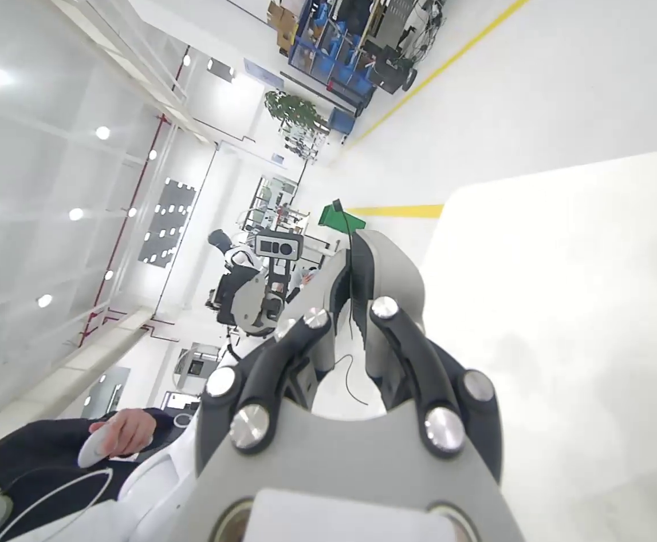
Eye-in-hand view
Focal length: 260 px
> Roughly how far is point column 327, row 55 from point column 625, row 210 in the actual scene in meters?
~5.23 m.
> How far would I have to move to get from point column 539, row 423 to point column 503, row 123 in a straight line in meters?
~1.66 m.
> How distant is point column 58, row 171 from point column 228, row 539 in meters?
~7.13 m.
> Looking at this photo, what's the depth of point column 539, row 423 in meters?
~0.27 m.
